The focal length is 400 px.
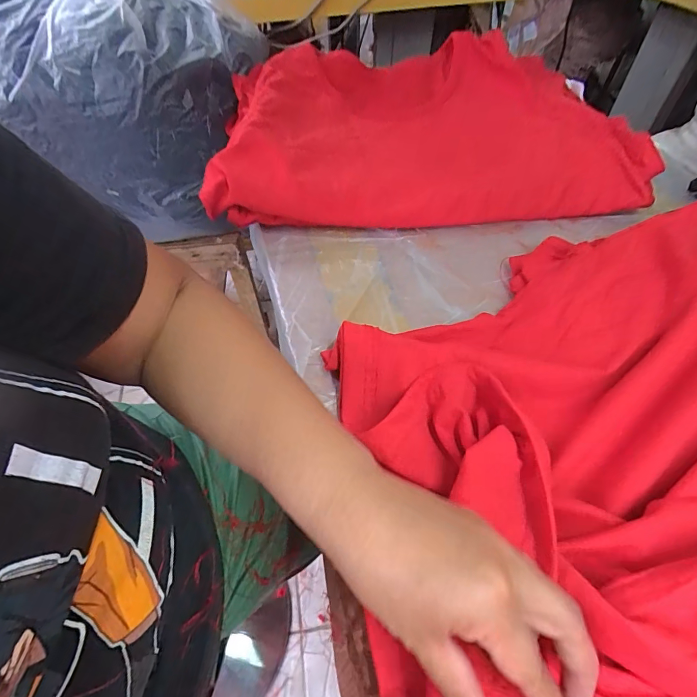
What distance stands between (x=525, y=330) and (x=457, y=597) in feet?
0.776

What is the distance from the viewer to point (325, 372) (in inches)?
13.19

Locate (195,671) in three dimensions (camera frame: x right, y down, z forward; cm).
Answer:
(-10.5, 22.3, 27.5)

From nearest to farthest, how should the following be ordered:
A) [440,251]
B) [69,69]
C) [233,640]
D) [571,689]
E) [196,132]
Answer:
[571,689] < [440,251] < [69,69] < [196,132] < [233,640]

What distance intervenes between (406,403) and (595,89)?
1901mm

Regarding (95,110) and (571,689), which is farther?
(95,110)

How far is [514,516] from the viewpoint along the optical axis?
9.30 inches

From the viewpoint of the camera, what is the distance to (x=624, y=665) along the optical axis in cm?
20.0

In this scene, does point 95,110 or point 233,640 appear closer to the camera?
point 95,110

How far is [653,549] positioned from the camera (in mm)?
230

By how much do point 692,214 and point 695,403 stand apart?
198mm

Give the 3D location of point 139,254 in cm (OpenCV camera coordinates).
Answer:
(-12.2, -5.5, 23.3)

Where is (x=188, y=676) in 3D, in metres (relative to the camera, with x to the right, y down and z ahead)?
(-0.108, 0.221, 0.268)

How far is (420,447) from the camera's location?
28.6cm

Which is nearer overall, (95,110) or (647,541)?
(647,541)

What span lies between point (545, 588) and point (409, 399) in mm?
141

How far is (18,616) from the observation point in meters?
0.147

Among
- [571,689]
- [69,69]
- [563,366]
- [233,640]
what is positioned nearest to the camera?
[571,689]

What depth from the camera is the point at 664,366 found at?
302 millimetres

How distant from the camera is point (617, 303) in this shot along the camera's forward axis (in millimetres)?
331

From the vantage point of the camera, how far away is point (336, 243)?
1.430ft

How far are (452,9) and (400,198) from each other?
497 millimetres

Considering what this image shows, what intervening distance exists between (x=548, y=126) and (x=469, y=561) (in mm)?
544
